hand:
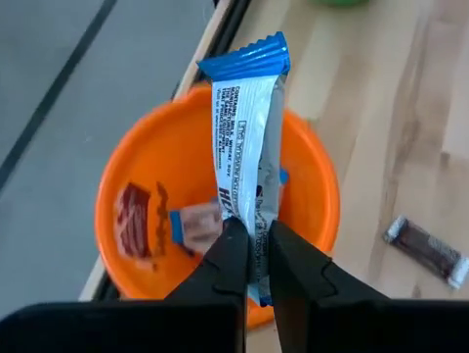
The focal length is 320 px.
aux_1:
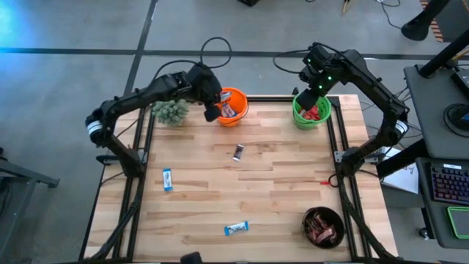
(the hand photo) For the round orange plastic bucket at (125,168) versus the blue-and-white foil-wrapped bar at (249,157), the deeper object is the round orange plastic bucket.
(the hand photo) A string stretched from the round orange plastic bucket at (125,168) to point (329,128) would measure 236 mm.
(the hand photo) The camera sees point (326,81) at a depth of 390 mm.
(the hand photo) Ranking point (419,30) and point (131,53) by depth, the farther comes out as point (131,53).
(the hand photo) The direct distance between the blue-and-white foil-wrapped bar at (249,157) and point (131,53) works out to 1638 mm.
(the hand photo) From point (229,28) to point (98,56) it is 1392 mm.
